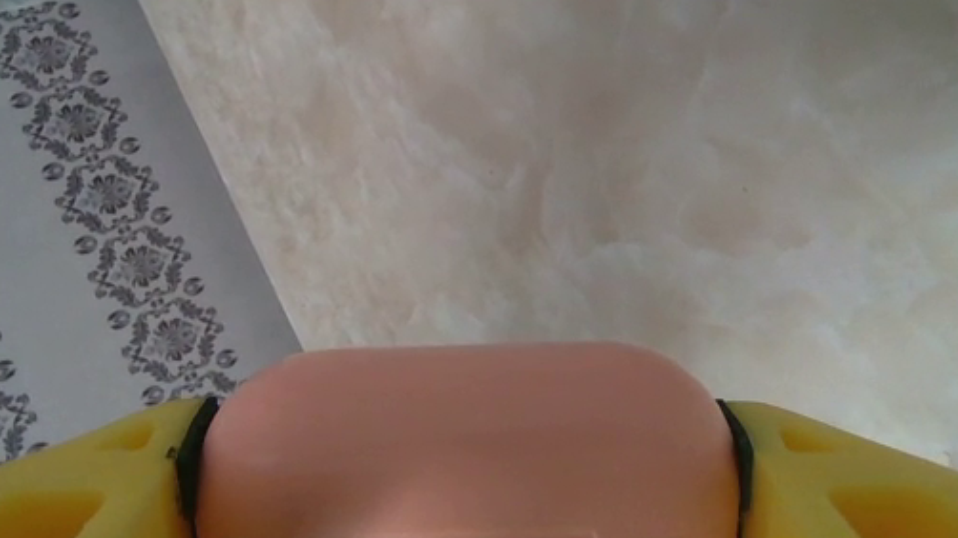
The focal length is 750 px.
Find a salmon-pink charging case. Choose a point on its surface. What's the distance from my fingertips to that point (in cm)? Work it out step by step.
Where the fingertips would meet: at (469, 446), depth ≈ 9.3 cm
Salmon-pink charging case: at (512, 477), depth ≈ 7.3 cm
Ahead = object depth - fingertip depth = 7.3 - 9.3 = -2.0 cm
Right of the fingertips ≈ 0.4 cm
Down from the fingertips ≈ -0.4 cm
Total distance = √(ahead² + right² + down²) = √((-2.0)² + 0.4² + (-0.4)²) = 2.1 cm
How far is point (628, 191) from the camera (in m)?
0.198
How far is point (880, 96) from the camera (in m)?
0.134
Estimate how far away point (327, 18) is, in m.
0.306
